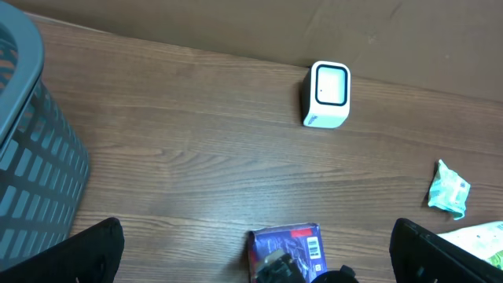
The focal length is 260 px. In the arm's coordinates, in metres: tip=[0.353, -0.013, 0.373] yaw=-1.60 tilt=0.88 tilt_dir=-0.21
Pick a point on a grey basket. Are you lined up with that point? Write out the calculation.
Grey basket: at (44, 156)
Where the gripper would land if it went straight down: (202, 246)
Error right in the picture ~ -0.193 m
Error up in the picture ~ 0.088 m
Picture right, in the arm's axes = (cos(yaw), sin(yaw)) = (cos(-1.60), sin(-1.60)) = (-0.029, -1.000)
Picture up, in the arm's axes = (-sin(yaw), cos(yaw)) = (1.000, -0.029)
Move = error right * picture right + error up * picture up = -0.193 * (-0.029, -1.000) + 0.088 * (1.000, -0.029) = (0.094, 0.190) m
Goal = tip + move = (0.353, -0.013) + (0.094, 0.190) = (0.447, 0.177) m
Distance to move = sqrt(0.094**2 + 0.190**2) = 0.212 m
Lined up (within 0.02 m)? 0.212 >= 0.02, so no
